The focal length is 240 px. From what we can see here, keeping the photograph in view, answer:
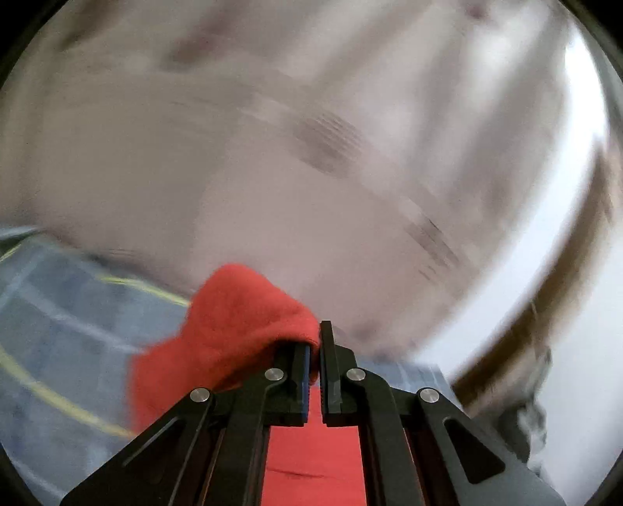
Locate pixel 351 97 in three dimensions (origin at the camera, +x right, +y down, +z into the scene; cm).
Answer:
(4.6, -19.3, 23.2)

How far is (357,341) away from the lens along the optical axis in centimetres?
47.8

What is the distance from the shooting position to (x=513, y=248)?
1.551 feet

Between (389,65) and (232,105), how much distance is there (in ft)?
0.626

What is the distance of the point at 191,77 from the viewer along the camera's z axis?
168 millimetres

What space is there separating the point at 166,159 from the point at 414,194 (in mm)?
326

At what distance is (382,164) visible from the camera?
29.1cm

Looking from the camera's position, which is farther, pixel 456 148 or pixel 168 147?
pixel 456 148

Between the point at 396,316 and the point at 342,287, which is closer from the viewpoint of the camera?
the point at 342,287

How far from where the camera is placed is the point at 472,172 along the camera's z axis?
291 mm

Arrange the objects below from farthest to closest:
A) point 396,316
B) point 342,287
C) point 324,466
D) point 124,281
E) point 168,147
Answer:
point 396,316 > point 342,287 > point 124,281 > point 324,466 > point 168,147

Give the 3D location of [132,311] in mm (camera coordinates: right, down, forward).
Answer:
(-250, 70, 258)

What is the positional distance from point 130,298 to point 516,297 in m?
1.057

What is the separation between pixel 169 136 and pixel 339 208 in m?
0.235

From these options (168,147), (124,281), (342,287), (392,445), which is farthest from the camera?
(342,287)

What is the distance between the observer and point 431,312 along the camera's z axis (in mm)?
494

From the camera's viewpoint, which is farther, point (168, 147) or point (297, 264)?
point (297, 264)

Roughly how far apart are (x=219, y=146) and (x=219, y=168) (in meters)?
0.027

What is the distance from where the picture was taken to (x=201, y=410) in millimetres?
56

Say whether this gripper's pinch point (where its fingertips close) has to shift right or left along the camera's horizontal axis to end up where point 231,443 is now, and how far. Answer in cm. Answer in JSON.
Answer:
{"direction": "left", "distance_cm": 2.0}

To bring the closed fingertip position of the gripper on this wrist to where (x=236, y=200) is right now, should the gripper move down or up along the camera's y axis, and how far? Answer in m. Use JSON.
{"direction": "up", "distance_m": 0.110}

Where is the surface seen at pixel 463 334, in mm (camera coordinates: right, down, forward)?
(471, 228, 617)

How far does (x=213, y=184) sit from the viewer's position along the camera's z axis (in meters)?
0.257

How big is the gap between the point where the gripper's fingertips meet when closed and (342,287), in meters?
0.264

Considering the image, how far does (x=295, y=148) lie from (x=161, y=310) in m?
0.285

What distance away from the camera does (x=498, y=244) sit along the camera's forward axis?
1.425 feet

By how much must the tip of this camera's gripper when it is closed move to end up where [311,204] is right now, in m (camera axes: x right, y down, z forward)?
(-0.001, -0.109, 0.178)
